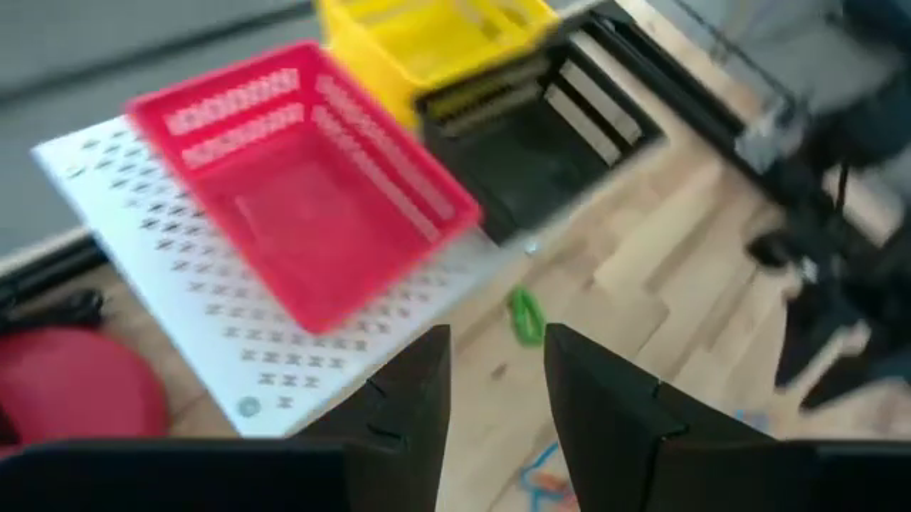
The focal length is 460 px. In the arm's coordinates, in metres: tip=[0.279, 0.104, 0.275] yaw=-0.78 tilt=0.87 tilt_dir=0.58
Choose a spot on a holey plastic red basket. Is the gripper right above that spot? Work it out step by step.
Holey plastic red basket: at (306, 201)
Spot straight below the gripper: (407, 432)
Error right in the picture: about -0.071 m
Error up in the picture: about 0.135 m
Picture right, in the arm's axes = (cos(yaw), sin(yaw)) = (cos(-0.78), sin(-0.78)) = (0.711, -0.703)
Picture up, in the arm's axes = (-sin(yaw), cos(yaw)) = (0.703, 0.711)
Move = error right * picture right + error up * picture up = -0.071 * (0.711, -0.703) + 0.135 * (0.703, 0.711) = (0.044, 0.146) m
Target = tip + move = (0.279, 0.104) + (0.044, 0.146) = (0.323, 0.250) m
Distance to move = sqrt(0.044^2 + 0.146^2) = 0.152 m
Lined up (within 0.02 m)? 0.152 >= 0.02, so no
